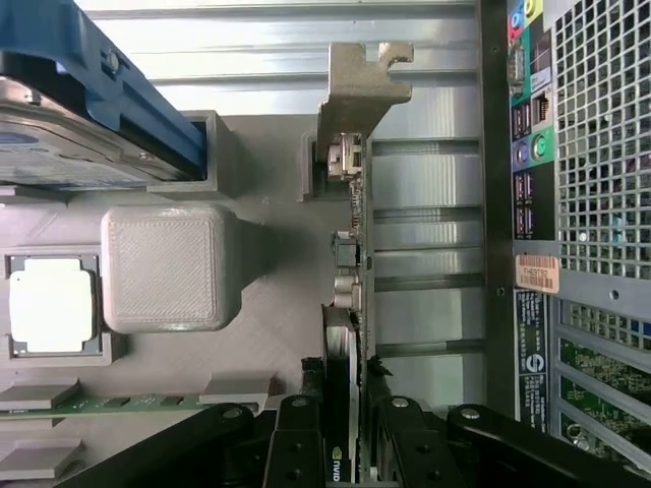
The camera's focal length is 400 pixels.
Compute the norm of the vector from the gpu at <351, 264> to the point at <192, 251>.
About 2.7in.
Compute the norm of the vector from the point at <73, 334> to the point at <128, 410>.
About 1.9in.
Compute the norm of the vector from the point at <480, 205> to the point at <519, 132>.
About 1.8in.
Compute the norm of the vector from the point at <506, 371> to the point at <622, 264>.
About 4.0in.
